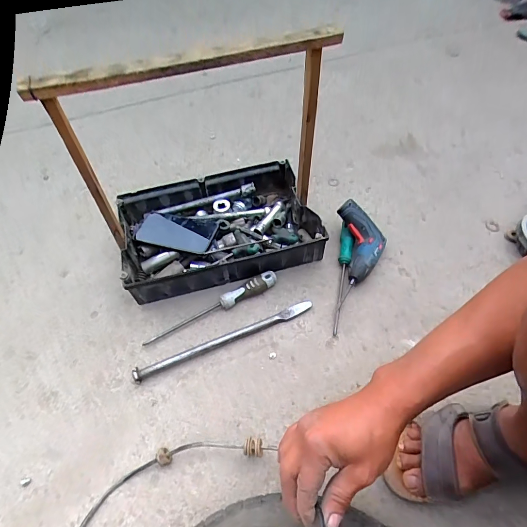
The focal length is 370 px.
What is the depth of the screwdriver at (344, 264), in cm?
68.4
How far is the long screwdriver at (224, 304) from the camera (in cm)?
65.0
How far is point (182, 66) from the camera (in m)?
0.517
